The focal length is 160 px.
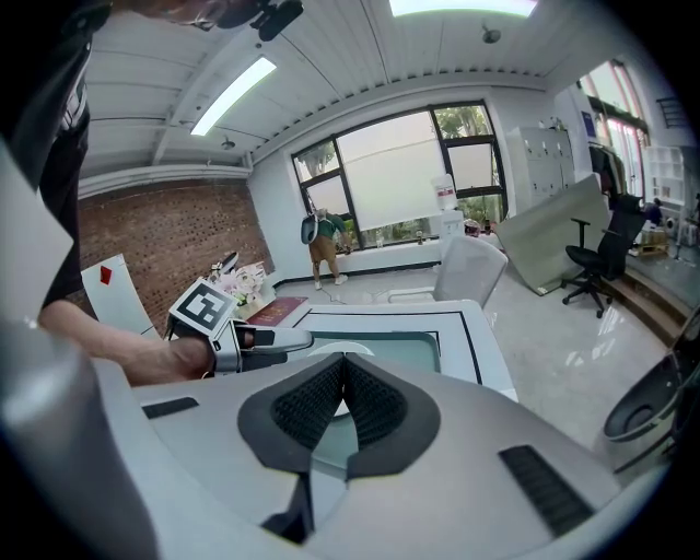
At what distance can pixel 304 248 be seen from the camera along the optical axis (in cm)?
330.3

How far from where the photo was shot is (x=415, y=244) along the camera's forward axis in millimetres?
2555

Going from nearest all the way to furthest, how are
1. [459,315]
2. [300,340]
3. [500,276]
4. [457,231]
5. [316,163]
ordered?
[300,340]
[459,315]
[500,276]
[457,231]
[316,163]

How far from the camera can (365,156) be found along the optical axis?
2.496 m

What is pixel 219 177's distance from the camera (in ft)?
8.112

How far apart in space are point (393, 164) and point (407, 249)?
1.469 metres

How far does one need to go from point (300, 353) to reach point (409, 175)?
297.9 cm

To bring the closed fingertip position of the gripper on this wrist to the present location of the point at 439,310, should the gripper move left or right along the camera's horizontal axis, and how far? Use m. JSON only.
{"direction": "right", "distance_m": 0.230}

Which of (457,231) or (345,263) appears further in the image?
(345,263)

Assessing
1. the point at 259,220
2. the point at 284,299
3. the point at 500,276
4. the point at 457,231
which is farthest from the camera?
the point at 259,220

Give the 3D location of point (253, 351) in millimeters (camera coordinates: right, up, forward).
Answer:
(-126, -102, 192)

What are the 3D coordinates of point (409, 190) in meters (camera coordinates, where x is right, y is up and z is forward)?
(1.049, 1.422, 2.495)

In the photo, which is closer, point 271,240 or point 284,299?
point 284,299

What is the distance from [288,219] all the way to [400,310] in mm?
3308

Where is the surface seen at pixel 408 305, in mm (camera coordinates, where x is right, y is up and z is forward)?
(163, -80, 418)

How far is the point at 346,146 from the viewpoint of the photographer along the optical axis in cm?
251.5

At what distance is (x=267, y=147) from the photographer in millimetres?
2531

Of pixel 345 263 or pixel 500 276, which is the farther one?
pixel 345 263

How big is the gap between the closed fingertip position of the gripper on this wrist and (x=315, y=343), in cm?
28.8

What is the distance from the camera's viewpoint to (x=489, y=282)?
40.9cm

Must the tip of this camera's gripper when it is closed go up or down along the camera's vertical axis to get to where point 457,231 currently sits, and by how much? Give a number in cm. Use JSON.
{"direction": "up", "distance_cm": 64.1}

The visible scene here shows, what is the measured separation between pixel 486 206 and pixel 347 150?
8.558 ft

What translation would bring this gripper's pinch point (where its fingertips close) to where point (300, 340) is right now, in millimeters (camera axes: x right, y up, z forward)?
(-66, -49, 136)

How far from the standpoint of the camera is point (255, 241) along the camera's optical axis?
10.947 feet

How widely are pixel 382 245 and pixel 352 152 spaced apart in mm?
1770

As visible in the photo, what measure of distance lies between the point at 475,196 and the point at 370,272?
226.5 centimetres

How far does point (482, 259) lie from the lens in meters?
0.483
